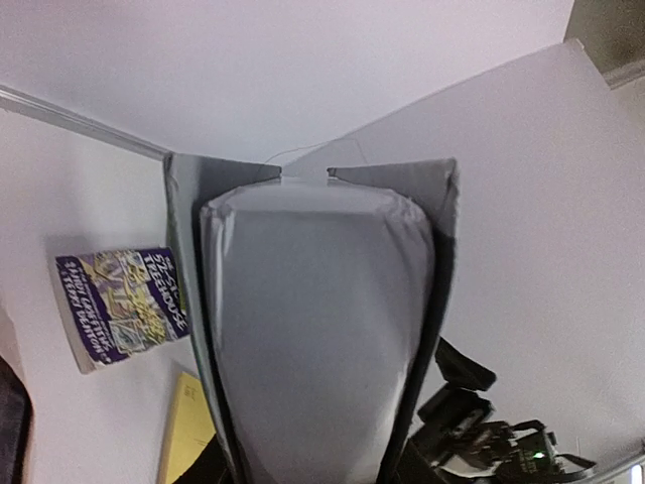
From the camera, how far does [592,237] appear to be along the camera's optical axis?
1.917ft

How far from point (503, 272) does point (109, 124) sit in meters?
0.814

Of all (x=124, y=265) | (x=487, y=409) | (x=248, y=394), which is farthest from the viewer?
(x=124, y=265)

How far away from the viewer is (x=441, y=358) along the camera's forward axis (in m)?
0.311

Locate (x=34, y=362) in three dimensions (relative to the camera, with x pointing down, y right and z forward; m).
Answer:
(0.125, -0.275, 0.244)

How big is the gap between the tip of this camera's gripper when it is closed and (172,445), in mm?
352

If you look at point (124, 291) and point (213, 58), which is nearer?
point (124, 291)

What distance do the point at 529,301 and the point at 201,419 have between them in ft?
2.190

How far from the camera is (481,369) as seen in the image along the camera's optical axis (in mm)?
288

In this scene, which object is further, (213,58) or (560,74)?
(560,74)

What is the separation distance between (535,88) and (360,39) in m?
0.475

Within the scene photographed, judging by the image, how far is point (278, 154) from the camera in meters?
0.818

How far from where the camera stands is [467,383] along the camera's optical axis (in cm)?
29.5

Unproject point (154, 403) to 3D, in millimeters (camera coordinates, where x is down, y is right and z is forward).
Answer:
(207, -197, 358)

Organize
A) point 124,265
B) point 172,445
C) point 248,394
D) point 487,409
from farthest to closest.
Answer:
point 124,265
point 172,445
point 487,409
point 248,394

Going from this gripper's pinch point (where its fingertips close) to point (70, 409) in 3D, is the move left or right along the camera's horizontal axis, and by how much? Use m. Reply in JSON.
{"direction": "left", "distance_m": 0.248}

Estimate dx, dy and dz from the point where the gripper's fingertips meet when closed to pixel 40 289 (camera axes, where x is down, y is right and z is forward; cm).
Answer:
(0.6, -29.1, 18.9)

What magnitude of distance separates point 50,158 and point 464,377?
54.2cm

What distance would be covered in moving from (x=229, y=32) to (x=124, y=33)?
5.75 inches

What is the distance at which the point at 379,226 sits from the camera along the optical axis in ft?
0.182

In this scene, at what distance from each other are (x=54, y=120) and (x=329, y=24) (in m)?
0.431

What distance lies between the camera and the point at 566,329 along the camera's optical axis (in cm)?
59.1

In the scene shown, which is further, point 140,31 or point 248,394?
point 140,31

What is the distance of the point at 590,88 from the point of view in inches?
23.37

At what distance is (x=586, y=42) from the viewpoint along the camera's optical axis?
2.171 ft

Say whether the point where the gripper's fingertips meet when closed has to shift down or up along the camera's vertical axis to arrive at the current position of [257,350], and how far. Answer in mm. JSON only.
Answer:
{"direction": "up", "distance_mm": 32}

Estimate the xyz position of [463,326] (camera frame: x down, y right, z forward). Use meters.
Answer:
(0.197, 0.326, 0.685)
